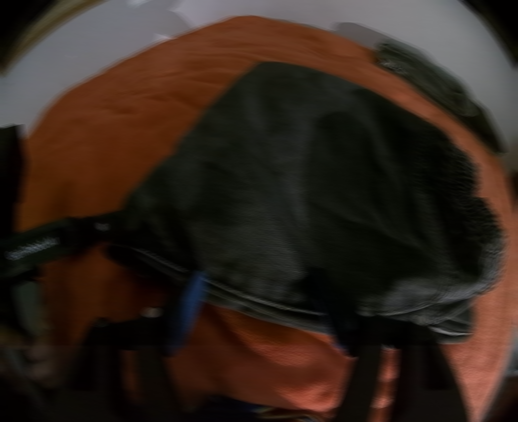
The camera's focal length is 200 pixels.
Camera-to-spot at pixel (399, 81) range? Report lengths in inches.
19.2 in.

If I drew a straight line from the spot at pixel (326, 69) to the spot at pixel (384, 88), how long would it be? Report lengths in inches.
7.5 in.

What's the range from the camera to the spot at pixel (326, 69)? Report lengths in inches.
16.6 in.

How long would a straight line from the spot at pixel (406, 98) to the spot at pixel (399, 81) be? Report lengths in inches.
7.4 in.

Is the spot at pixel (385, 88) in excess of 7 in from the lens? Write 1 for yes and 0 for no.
1

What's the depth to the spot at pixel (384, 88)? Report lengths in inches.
16.3 in.

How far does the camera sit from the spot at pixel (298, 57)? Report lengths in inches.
17.8 in.

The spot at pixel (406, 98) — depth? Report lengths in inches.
16.2 in.

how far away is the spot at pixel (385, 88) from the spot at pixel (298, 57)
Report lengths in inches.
11.2 in.

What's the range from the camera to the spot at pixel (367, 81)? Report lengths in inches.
16.6 in.

